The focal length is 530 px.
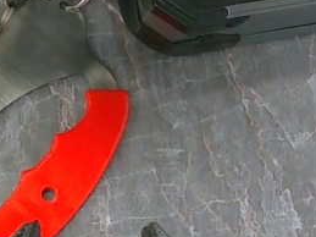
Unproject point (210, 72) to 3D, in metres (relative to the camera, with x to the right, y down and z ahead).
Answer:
(0.025, -0.022, 0.263)

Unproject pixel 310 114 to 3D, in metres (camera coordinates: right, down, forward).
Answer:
(0.075, -0.001, 0.273)

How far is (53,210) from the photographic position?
0.747 feet

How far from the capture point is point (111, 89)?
9.70 inches

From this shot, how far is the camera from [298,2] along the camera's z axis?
216mm

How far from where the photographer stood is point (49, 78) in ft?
0.791

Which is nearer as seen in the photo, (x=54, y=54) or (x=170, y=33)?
(x=170, y=33)

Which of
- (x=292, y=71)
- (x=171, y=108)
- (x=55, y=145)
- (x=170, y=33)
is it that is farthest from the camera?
(x=292, y=71)

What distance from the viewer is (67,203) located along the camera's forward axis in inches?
9.06

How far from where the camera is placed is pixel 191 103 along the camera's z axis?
258 millimetres

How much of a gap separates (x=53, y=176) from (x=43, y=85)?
0.140ft

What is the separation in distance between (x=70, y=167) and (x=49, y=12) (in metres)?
0.073

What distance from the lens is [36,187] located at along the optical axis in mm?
228

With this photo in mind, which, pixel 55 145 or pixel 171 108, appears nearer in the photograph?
pixel 55 145

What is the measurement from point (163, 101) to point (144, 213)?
0.053m

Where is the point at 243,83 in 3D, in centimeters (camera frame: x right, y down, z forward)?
(4.1, -1.6, 26.7)

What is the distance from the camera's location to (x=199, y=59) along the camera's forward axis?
0.263 m

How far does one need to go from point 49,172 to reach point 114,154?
3.1 cm

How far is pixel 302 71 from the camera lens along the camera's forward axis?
0.907 feet

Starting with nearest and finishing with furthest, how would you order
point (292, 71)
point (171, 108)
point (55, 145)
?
point (55, 145), point (171, 108), point (292, 71)

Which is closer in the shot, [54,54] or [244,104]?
[54,54]

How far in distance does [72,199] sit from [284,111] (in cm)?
11.4
